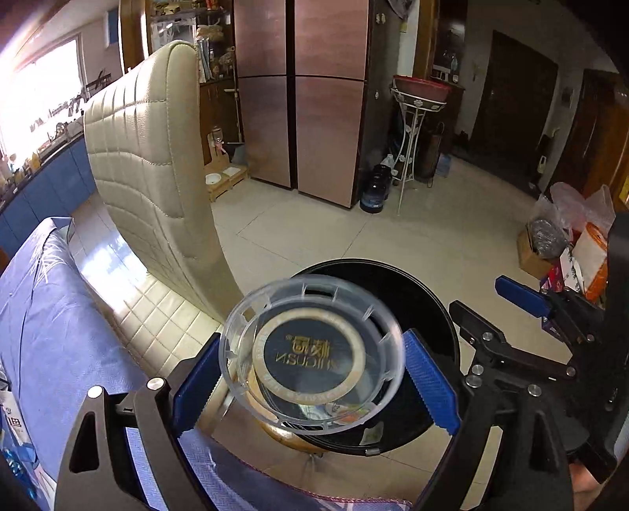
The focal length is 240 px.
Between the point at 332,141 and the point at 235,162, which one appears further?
the point at 235,162

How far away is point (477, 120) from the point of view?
227.0 centimetres

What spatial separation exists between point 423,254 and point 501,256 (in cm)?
63.9

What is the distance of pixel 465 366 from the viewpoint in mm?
825

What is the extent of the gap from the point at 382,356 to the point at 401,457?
865mm

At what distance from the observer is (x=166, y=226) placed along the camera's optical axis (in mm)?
250

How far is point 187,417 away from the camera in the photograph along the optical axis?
0.206 feet

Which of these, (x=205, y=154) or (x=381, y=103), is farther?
(x=205, y=154)

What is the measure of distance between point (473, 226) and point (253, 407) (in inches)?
70.68

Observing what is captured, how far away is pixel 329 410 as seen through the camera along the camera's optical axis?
98 millimetres

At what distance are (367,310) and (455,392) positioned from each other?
0.06 meters

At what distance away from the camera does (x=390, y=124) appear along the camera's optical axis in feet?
4.64

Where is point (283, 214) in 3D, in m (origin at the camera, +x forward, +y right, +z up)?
(1.417, -0.189, 0.316)

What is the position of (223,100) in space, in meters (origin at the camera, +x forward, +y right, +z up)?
(1.357, -0.663, 1.211)

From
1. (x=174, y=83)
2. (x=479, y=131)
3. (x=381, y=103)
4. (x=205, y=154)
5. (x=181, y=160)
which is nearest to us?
(x=174, y=83)

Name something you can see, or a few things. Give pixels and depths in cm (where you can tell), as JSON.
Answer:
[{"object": "blue cloth", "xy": [46, 314]}, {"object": "black trash bin", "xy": [424, 298], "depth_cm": 26.8}, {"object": "clear round plastic lid", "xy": [312, 354]}, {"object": "cream padded chair", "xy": [153, 157], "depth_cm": 18.1}]

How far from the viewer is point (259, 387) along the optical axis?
0.10 m

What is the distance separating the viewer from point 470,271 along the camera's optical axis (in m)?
1.16
